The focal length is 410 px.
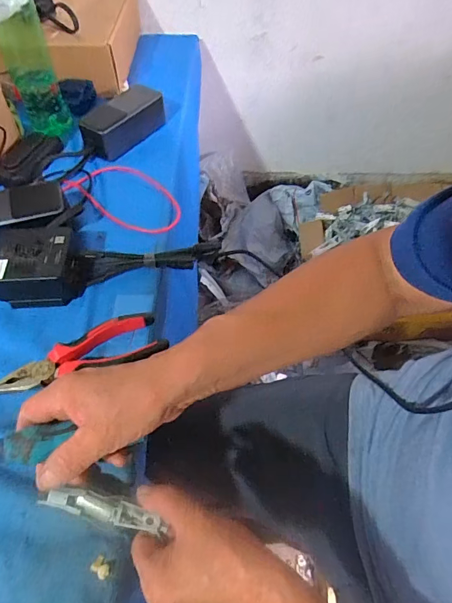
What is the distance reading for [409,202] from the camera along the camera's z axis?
104.5 cm

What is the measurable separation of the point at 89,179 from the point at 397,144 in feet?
2.673

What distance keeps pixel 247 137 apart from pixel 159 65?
10.18 inches

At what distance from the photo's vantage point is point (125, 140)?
0.578 meters

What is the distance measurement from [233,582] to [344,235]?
88.8 centimetres

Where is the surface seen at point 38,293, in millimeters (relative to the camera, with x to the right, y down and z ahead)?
(-195, -8, 426)

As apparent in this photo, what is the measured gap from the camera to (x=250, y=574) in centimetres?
27.2

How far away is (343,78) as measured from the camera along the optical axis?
90.6 cm

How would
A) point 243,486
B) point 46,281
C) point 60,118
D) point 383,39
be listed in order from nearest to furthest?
point 46,281 < point 243,486 < point 60,118 < point 383,39

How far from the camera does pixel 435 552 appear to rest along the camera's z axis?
317 millimetres

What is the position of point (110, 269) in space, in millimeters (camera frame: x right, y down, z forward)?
(-127, -35, 449)

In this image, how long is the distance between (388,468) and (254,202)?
2.584 ft

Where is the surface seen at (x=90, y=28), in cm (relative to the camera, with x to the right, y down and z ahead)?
(-26.8, -53.8, 80.7)

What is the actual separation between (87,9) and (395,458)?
901mm

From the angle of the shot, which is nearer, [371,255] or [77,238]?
[371,255]

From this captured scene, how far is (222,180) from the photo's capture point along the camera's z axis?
984 mm

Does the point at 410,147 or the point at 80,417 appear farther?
the point at 410,147

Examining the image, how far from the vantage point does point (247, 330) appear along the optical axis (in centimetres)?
32.5

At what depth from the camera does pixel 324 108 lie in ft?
3.148

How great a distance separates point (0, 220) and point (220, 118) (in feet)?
2.140

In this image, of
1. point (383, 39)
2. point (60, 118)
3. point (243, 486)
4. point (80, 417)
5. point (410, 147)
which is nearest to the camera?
point (80, 417)

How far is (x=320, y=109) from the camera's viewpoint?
37.82 inches

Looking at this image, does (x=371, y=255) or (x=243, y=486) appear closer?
(x=371, y=255)
